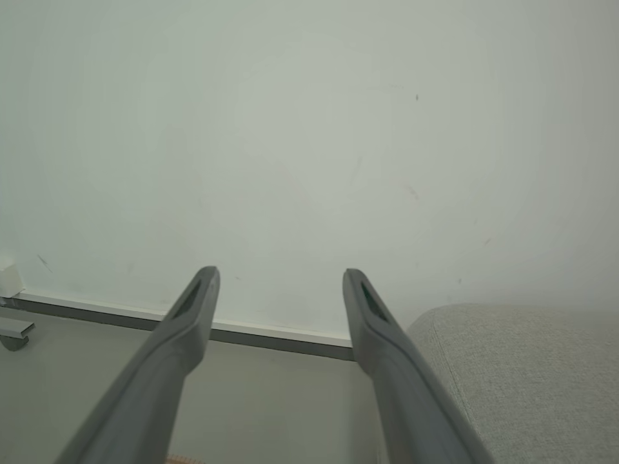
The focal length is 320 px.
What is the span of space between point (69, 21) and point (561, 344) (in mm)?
923

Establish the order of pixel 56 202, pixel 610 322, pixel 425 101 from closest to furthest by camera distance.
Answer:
pixel 610 322
pixel 425 101
pixel 56 202

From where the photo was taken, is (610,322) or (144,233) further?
(144,233)

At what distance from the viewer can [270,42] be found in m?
0.56

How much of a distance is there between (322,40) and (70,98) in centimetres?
52.1

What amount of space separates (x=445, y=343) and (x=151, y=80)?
0.67 meters

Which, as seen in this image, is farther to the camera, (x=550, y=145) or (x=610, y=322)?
(x=550, y=145)

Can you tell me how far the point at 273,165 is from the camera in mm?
630

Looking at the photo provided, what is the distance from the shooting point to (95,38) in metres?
0.58

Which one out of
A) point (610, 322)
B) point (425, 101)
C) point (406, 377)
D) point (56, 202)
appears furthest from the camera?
point (56, 202)

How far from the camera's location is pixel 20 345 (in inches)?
27.63

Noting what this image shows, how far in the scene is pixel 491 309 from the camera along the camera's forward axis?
16.76 inches

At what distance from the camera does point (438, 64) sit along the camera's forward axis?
0.54 meters

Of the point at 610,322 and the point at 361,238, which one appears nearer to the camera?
the point at 610,322

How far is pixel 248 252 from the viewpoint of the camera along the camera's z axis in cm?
70.5

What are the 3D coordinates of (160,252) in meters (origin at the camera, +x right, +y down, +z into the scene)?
(-0.359, 0.050, 0.730)

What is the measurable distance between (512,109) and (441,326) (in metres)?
0.39

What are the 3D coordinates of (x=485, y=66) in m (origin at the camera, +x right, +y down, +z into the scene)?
(0.280, -0.266, 0.537)

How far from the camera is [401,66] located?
21.65 inches

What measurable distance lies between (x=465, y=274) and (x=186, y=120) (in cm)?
64.5

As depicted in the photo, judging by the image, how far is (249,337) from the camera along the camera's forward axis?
786 mm

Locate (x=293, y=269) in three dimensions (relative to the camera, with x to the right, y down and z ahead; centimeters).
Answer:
(-3.9, 8.6, 70.9)

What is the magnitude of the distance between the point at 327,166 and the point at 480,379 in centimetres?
43.3
